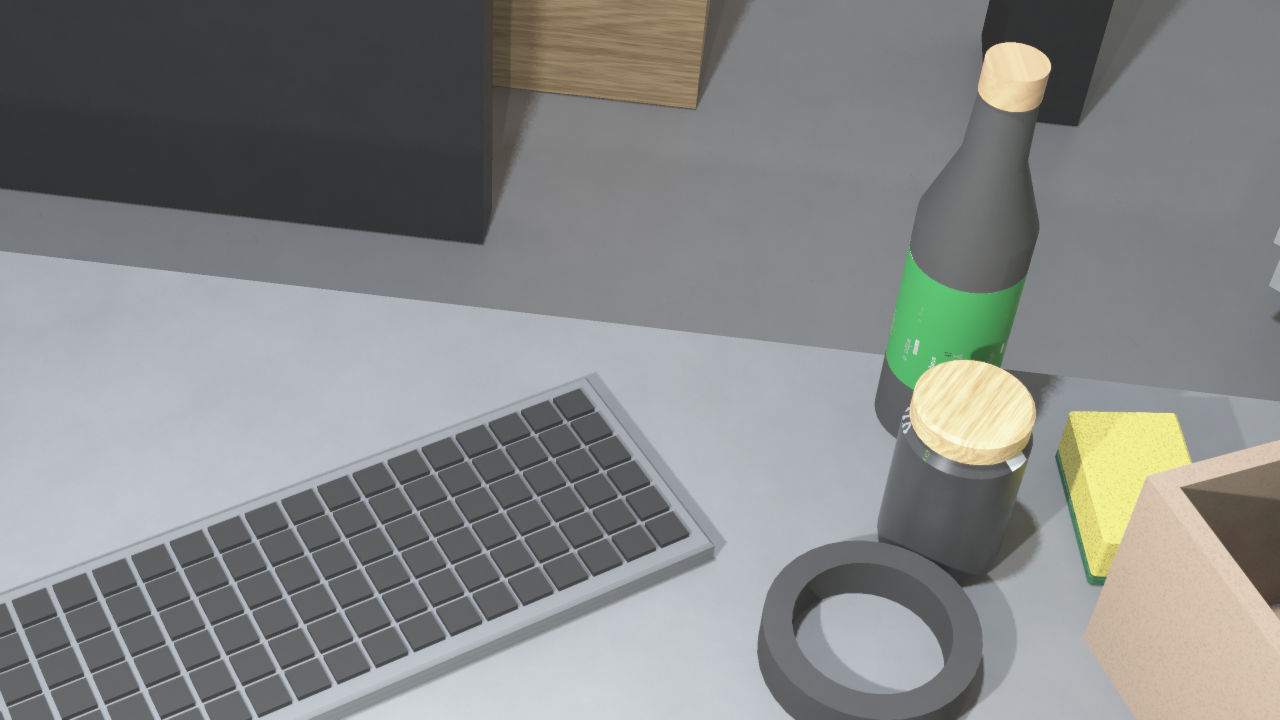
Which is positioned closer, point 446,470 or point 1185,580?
point 1185,580

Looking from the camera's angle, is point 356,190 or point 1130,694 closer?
point 1130,694

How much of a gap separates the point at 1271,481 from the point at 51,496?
586 mm

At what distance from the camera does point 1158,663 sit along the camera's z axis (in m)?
0.834

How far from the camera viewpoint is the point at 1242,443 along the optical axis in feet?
3.262

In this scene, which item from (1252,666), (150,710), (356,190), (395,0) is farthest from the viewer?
(356,190)

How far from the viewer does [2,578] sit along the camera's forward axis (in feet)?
2.885

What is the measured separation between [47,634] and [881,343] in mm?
1211

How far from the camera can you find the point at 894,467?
0.889 meters

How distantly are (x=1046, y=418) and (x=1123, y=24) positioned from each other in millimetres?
1500

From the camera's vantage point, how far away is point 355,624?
85.3 cm

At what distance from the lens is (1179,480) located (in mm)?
809

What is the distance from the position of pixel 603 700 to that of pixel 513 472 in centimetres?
13.4

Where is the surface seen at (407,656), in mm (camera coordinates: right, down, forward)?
(-107, 136, 845)

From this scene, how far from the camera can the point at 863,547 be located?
895 mm

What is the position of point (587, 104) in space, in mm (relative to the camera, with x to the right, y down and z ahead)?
(-62, -303, 2178)

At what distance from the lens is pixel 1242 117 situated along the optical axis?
88.23 inches
